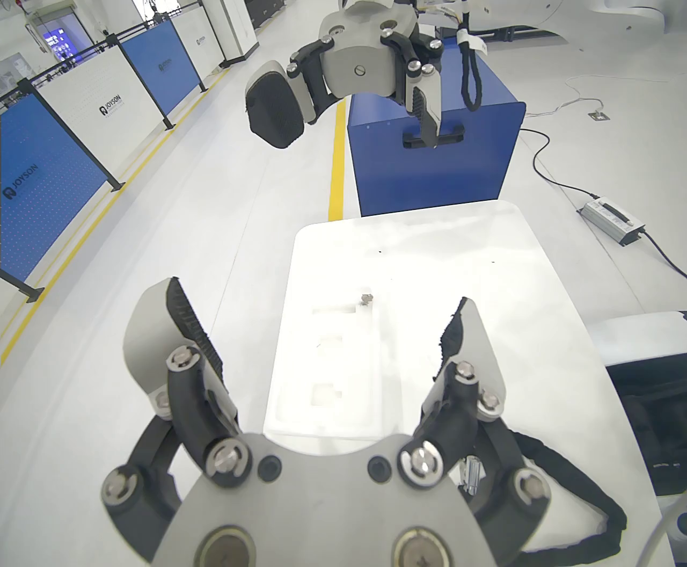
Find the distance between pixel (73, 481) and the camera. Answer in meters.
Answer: 1.04 m.
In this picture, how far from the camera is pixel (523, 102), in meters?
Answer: 0.53 m.
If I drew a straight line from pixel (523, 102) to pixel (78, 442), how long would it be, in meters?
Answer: 2.11 m.
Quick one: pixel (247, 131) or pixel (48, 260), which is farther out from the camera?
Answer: Pixel (247, 131).
